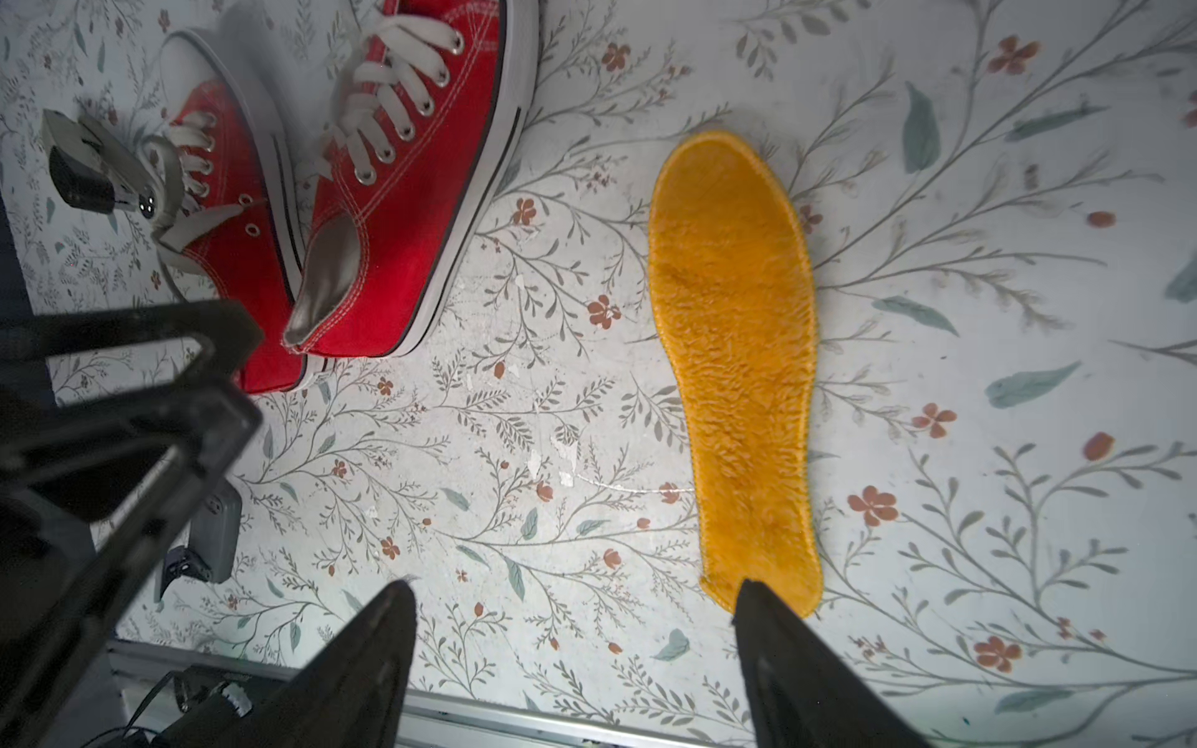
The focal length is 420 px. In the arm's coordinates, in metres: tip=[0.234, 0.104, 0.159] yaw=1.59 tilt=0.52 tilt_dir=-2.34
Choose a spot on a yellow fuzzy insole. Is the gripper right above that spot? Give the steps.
Yellow fuzzy insole: pixel (729, 263)
Spot straight below the gripper: (685, 436)
Offset right in the image ≈ 0.021 m
Offset up in the image ≈ 0.086 m
Image right, in the arm's axes = (cos(yaw), sin(yaw)) = (cos(1.59), sin(1.59)) = (-0.019, 1.000)
Image up, in the arm's axes = (-sin(yaw), cos(yaw)) = (-1.000, -0.019)
Move = offset right × image right + offset up × image up = 0.021 × (-0.019, 1.000) + 0.086 × (-1.000, -0.019) = (-0.086, 0.019) m
New position = tip + move = (0.234, 0.104) + (-0.086, 0.019) = (0.148, 0.123) m
Length of the move = √((-0.086)² + 0.019²) = 0.088 m
Lined up (within 0.02 m)? 0.088 ≥ 0.02, so no
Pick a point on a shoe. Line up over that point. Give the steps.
Shoe: pixel (434, 113)
Spot straight below the gripper: (685, 436)
Offset right in the image ≈ -0.124 m
Offset up in the image ≈ 0.158 m
Image right, in the arm's axes = (cos(yaw), sin(yaw)) = (cos(1.59), sin(1.59)) = (-0.019, 1.000)
Image up, in the arm's axes = (-sin(yaw), cos(yaw)) = (-1.000, -0.019)
Move = offset right × image right + offset up × image up = -0.124 × (-0.019, 1.000) + 0.158 × (-1.000, -0.019) = (-0.156, -0.127) m
New position = tip + move = (0.234, 0.104) + (-0.156, -0.127) = (0.078, -0.023) m
Length of the move = √((-0.156)² + (-0.127)²) = 0.201 m
Lined up before moving (within 0.02 m)? 0.201 ≥ 0.02, so no
